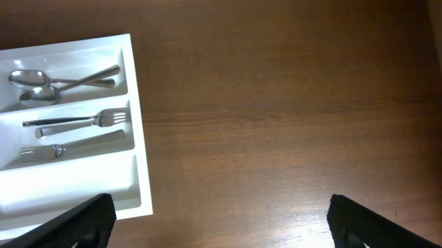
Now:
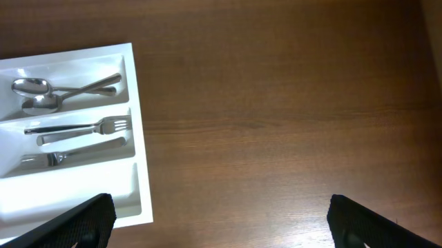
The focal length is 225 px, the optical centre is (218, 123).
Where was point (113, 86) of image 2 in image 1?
[112, 78]
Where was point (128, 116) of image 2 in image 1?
[127, 108]
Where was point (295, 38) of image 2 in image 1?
[296, 29]
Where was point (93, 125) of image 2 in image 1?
[92, 118]
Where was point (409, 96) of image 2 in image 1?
[411, 88]
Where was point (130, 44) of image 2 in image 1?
[128, 35]
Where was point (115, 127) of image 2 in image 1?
[114, 120]
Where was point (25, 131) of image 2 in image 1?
[24, 124]
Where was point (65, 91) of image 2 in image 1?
[63, 83]
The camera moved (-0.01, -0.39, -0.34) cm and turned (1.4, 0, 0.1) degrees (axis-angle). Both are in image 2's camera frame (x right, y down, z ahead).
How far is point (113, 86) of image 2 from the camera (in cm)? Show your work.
Match in image 1: (112, 78)
Lens distortion: small
Corrected for the turn = (112, 78) rotated by (-1.4, 0, -0.1) degrees = (112, 84)
Disparity in y = 84 - 86 = -2 px, too small to triangulate
Depth ≈ 46.6 cm
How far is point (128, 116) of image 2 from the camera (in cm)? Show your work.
Match in image 1: (127, 108)
Lens distortion: small
Corrected for the turn = (127, 108) rotated by (-1.4, 0, -0.1) degrees = (127, 114)
Disparity in y = 114 - 116 = -2 px, too small to triangulate
Depth ≈ 44.8 cm
